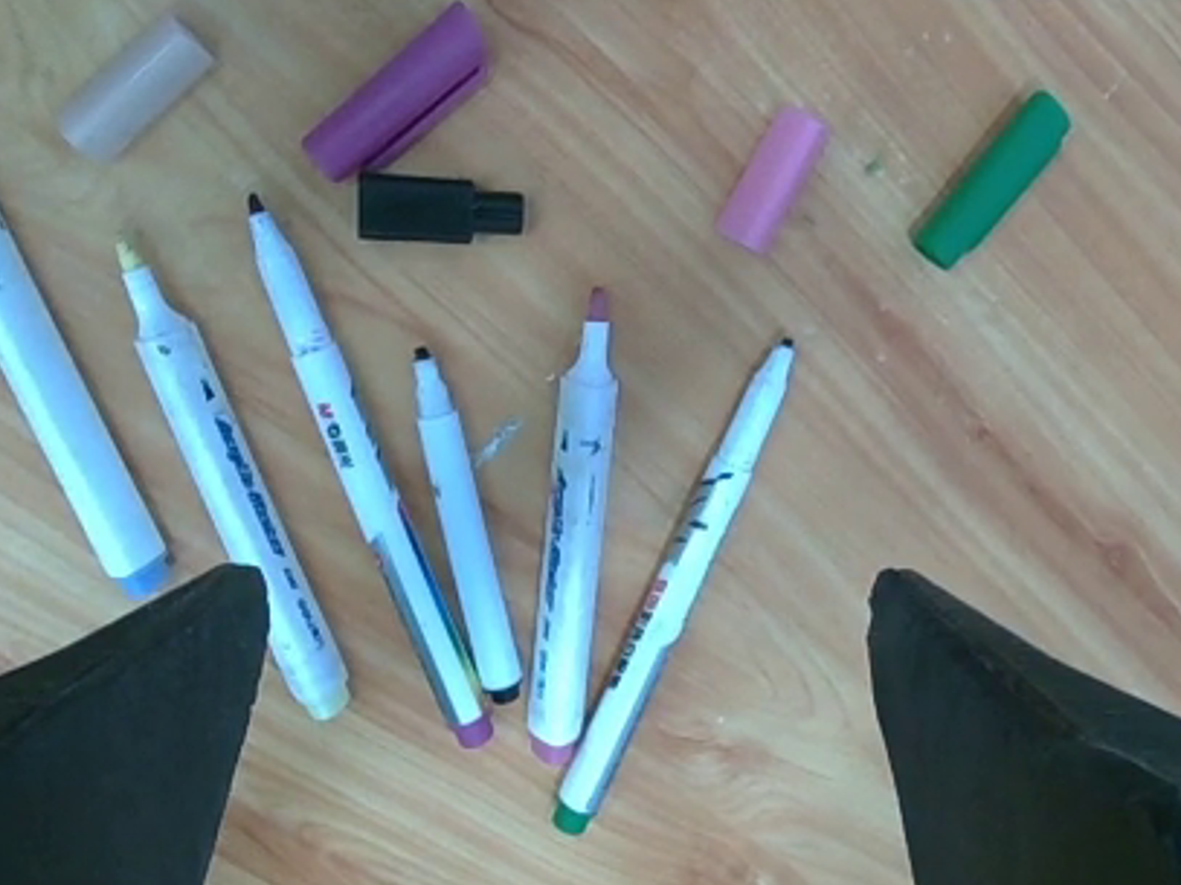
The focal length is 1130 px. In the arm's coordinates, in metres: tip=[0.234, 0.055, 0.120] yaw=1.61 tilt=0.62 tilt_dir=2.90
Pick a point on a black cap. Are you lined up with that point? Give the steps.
Black cap: at (398, 207)
Where the gripper would land if it went straight down: (489, 415)
Offset right in the picture ≈ -0.018 m
Offset up in the picture ≈ 0.046 m
Picture right, in the arm's axes = (cos(yaw), sin(yaw)) = (cos(1.61), sin(1.61)) = (-0.039, 0.999)
Picture up, in the arm's axes = (-sin(yaw), cos(yaw)) = (-0.999, -0.039)
Move = offset right * picture right + offset up * picture up = -0.018 * (-0.039, 0.999) + 0.046 * (-0.999, -0.039) = (-0.045, -0.020) m
Target = tip + move = (0.234, 0.055) + (-0.045, -0.020) = (0.189, 0.035) m
Length of the move = sqrt((-0.045)^2 + (-0.020)^2) = 0.049 m
Lined up (within 0.02 m)? 0.049 >= 0.02, so no
